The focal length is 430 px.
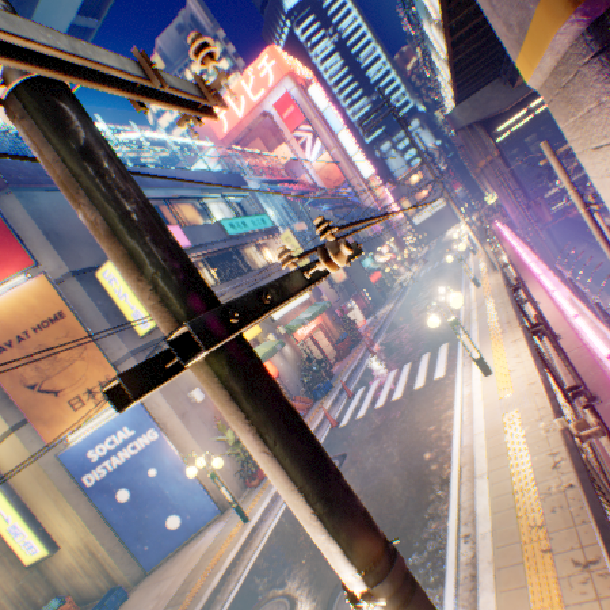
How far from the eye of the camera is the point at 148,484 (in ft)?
41.4

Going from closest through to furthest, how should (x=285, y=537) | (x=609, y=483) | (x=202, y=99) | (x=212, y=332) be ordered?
1. (x=212, y=332)
2. (x=202, y=99)
3. (x=609, y=483)
4. (x=285, y=537)

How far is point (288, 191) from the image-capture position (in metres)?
43.6

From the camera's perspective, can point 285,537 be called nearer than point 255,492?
Yes

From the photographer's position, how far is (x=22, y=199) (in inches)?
532

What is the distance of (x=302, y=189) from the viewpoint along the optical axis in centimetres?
4907

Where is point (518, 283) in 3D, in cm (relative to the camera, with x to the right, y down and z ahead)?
(371, -34, 754)

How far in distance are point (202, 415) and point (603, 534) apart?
44.1 ft

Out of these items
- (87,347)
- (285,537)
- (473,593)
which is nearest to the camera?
(473,593)

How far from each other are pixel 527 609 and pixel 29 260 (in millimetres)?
14253

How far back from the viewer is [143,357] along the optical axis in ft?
45.0

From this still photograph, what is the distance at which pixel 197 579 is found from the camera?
9.96 metres

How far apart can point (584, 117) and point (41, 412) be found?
1386 centimetres

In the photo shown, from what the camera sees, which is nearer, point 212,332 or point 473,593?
point 212,332

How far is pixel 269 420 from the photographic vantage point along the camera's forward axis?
132 centimetres

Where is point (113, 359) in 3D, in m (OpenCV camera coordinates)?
(-5.87, 1.72, 13.25)

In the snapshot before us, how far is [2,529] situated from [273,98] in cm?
5746

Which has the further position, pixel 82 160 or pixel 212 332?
pixel 82 160

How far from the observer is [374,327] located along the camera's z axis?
28.4 m

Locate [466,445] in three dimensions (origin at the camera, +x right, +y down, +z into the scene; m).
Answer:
(3.28, 2.85, 8.52)

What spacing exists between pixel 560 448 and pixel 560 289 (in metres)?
7.14

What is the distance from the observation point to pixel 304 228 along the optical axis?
3675 cm

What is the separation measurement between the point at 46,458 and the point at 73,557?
134 inches
